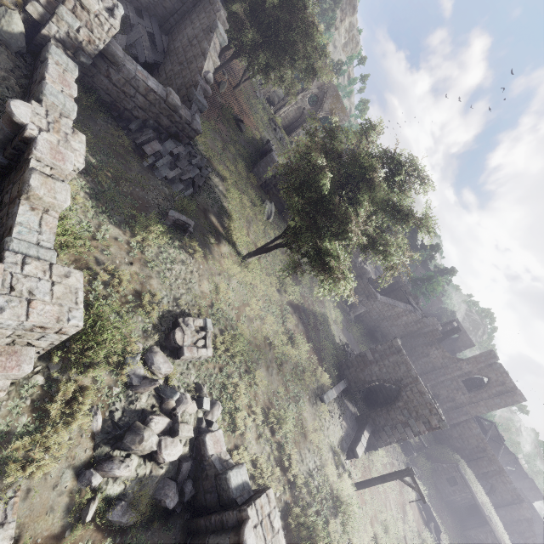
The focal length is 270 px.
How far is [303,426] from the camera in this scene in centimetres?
1290

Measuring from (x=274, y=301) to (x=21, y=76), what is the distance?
14064 millimetres

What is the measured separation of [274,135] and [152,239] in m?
30.9

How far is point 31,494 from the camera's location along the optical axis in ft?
16.2

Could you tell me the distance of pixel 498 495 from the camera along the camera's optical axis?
99.6ft

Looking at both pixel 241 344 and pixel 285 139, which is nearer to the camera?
pixel 241 344

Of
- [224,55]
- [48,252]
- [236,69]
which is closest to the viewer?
[48,252]

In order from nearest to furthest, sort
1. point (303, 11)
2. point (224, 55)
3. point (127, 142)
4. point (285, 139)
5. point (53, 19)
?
point (53, 19) < point (127, 142) < point (303, 11) < point (224, 55) < point (285, 139)

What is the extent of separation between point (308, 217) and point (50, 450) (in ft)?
36.2

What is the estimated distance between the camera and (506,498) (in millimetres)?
30047

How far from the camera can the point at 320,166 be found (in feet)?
34.6

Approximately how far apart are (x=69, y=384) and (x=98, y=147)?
8317 mm

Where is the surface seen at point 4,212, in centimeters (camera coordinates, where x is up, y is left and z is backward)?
(133, 592, -602)

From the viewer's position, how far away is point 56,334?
5.07m

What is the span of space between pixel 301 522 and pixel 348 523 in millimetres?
3189

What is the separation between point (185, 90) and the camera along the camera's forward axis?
13.6 meters

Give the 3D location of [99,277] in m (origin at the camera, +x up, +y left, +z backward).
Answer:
(-0.16, 4.90, -7.71)

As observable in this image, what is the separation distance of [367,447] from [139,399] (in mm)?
17897

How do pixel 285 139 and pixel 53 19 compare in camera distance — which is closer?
pixel 53 19

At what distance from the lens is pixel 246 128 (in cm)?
2612

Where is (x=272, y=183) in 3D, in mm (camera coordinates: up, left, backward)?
(7919, -38, -24250)

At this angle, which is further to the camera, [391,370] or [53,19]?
[391,370]

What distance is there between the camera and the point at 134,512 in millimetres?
6035
